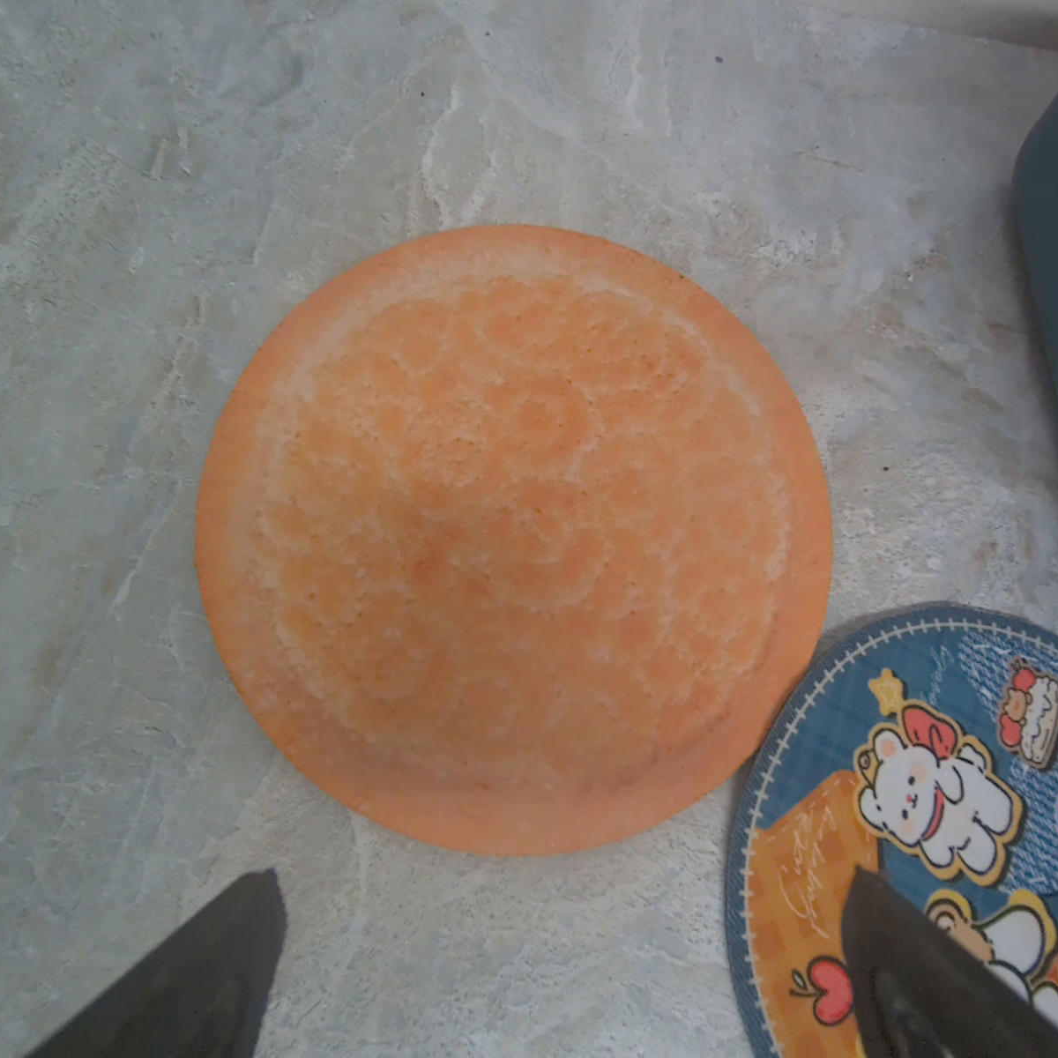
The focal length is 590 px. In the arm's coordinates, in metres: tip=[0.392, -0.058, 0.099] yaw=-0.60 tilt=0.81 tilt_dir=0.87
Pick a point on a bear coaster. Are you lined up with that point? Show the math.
Bear coaster: pixel (966, 762)
Spot straight below the gripper: (539, 827)
Offset right in the picture ≈ 0.140 m
Offset up in the picture ≈ 0.017 m
Picture right, in the arm's axes = (cos(yaw), sin(yaw)) = (cos(-0.60), sin(-0.60)) = (0.825, -0.565)
Picture up, in the arm's axes = (-sin(yaw), cos(yaw)) = (0.565, 0.825)
Move = offset right * picture right + offset up * picture up = 0.140 * (0.825, -0.565) + 0.017 * (0.565, 0.825) = (0.125, -0.065) m
New position = tip + move = (0.392, -0.058) + (0.125, -0.065) = (0.517, -0.123) m
Distance to move = sqrt(0.125^2 + (-0.065)^2) = 0.141 m
Lined up (within 0.02 m)? 0.141 >= 0.02, so no
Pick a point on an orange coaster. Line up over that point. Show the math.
Orange coaster: pixel (513, 548)
Spot straight below the gripper: (539, 827)
Offset right in the picture ≈ -0.011 m
Offset up in the picture ≈ 0.076 m
Picture right, in the arm's axes = (cos(yaw), sin(yaw)) = (cos(-0.60), sin(-0.60)) = (0.825, -0.565)
Picture up, in the arm's axes = (-sin(yaw), cos(yaw)) = (0.565, 0.825)
Move = offset right * picture right + offset up * picture up = -0.011 * (0.825, -0.565) + 0.076 * (0.565, 0.825) = (0.034, 0.069) m
New position = tip + move = (0.392, -0.058) + (0.034, 0.069) = (0.426, 0.011) m
Distance to move = sqrt(0.034^2 + 0.069^2) = 0.077 m
Lined up to begin with (within 0.02 m)? 0.077 >= 0.02, so no
